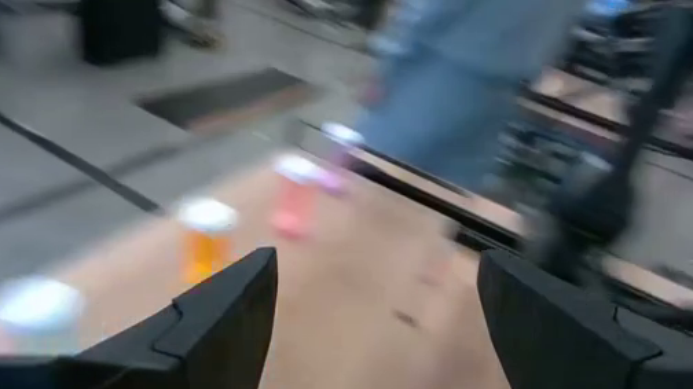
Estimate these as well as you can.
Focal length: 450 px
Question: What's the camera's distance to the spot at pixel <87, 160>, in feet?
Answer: 6.8 feet

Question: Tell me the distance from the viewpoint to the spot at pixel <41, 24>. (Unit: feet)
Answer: 11.1 feet

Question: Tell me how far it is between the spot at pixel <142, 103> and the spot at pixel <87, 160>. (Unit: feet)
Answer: 2.4 feet

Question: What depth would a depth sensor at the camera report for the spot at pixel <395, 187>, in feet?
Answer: 2.5 feet

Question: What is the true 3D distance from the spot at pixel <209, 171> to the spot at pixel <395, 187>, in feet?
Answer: 5.5 feet

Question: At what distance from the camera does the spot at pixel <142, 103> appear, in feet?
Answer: 8.9 feet

